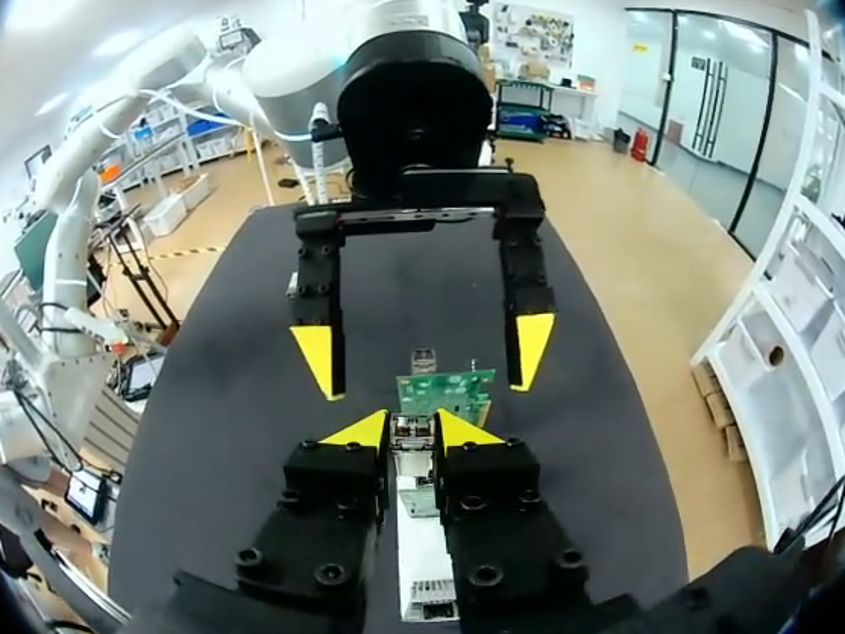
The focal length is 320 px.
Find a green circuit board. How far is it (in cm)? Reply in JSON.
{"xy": [460, 392], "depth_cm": 21.9}
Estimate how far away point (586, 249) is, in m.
1.784
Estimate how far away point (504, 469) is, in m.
0.073
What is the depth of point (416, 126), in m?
0.123
